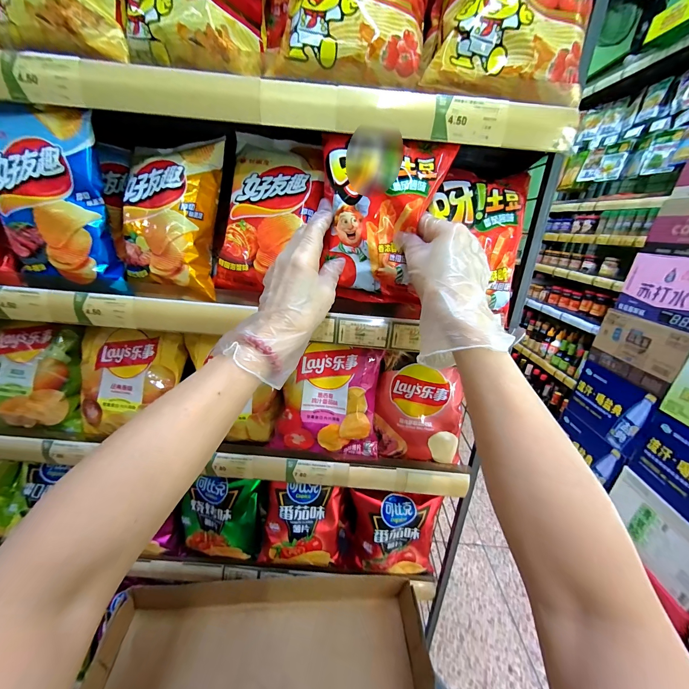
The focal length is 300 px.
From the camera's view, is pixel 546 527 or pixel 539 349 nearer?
pixel 546 527

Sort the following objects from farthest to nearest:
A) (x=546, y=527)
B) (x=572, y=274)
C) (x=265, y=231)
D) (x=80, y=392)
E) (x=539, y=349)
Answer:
(x=539, y=349) > (x=572, y=274) > (x=80, y=392) > (x=265, y=231) > (x=546, y=527)

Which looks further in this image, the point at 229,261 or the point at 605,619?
the point at 229,261

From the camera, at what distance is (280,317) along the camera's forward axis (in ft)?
0.880

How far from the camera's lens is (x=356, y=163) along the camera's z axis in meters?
0.302

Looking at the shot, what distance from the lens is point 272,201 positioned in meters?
0.358

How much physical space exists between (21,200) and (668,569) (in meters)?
1.665

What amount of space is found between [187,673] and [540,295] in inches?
77.02

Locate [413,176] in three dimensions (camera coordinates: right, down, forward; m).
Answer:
(0.069, -0.169, 0.302)

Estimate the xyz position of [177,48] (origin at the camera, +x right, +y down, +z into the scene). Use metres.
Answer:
(-0.160, -0.283, 0.288)

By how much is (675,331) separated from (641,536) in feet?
2.202

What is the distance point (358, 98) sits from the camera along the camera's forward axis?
0.946 feet

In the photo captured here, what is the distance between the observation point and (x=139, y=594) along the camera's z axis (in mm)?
417

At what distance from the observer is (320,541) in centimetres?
51.3

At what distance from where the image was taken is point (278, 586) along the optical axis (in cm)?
45.9

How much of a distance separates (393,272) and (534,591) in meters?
0.287

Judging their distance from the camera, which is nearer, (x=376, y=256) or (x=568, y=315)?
(x=376, y=256)

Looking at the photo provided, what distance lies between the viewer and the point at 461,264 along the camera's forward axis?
256 mm

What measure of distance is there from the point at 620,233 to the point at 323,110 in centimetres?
150.3

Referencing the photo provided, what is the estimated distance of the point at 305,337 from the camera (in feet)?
0.917

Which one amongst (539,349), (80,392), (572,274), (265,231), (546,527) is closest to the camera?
(546,527)

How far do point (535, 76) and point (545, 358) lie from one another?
1629mm

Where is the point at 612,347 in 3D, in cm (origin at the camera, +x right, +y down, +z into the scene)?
(100.6, 1.1, 113.0)
